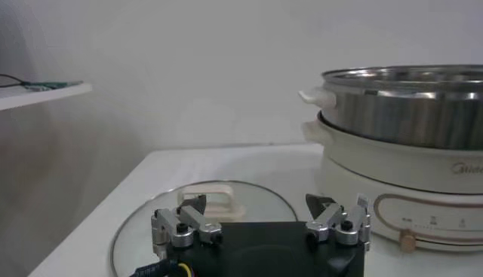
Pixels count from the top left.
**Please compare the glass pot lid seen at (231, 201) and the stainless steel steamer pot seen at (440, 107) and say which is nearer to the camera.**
The stainless steel steamer pot.

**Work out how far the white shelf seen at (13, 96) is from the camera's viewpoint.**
Approximately 15.7 in.

